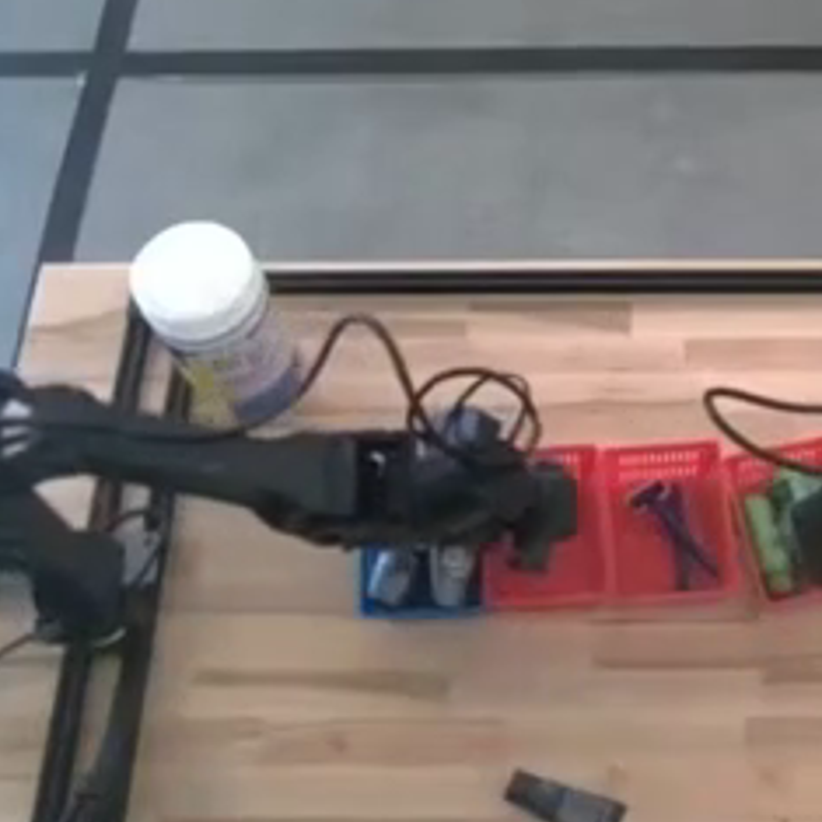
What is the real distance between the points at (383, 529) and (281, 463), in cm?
8.4
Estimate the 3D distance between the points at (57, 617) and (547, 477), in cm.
42.2
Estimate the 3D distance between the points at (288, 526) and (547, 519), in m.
0.202
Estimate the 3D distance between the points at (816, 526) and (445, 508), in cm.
26.0
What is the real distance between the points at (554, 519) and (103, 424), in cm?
33.7
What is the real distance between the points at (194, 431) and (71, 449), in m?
0.080
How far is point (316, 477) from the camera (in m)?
0.773
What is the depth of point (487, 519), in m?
0.899
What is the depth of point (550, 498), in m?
0.876
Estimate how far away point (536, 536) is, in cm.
89.0
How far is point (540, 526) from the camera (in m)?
0.882
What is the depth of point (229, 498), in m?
0.762
